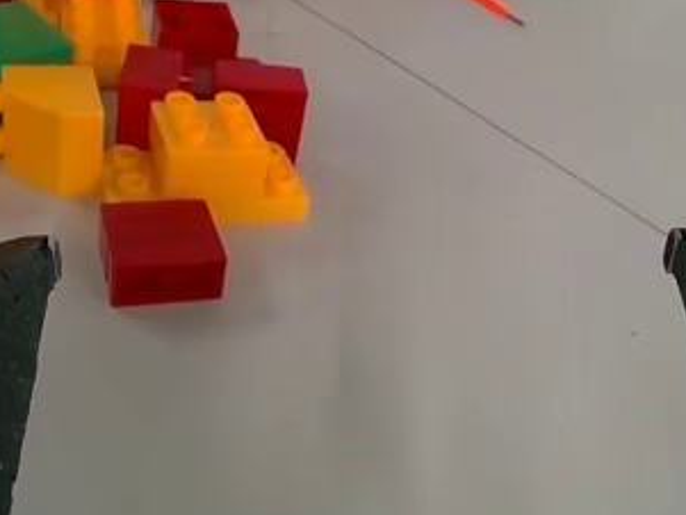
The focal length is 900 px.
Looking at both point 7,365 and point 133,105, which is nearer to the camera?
point 7,365

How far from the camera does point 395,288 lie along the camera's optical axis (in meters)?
0.270

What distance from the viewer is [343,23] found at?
1.369ft

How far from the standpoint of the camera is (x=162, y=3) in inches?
13.58

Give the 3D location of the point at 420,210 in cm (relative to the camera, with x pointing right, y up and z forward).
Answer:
(2.6, 1.6, 30.4)

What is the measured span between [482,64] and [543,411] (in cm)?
21.6

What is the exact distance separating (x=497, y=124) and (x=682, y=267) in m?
0.272

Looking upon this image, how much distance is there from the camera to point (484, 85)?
1.289 ft

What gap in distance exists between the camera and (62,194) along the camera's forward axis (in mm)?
270

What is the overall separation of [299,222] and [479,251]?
0.059 meters

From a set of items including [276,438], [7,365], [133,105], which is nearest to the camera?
[7,365]

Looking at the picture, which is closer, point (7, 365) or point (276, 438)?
point (7, 365)

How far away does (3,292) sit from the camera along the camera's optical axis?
85 millimetres

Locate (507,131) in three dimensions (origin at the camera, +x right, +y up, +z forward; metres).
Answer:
(0.066, 0.051, 0.363)

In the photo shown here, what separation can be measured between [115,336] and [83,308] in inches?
0.51

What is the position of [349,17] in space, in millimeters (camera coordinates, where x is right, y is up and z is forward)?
(3, 115, 424)

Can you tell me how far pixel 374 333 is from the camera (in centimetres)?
25.2

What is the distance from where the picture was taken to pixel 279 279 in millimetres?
262

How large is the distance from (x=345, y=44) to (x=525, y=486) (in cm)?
23.9

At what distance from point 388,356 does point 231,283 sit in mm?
49

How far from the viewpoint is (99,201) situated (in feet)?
0.892

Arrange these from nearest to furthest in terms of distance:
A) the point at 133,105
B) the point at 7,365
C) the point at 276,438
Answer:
the point at 7,365
the point at 276,438
the point at 133,105
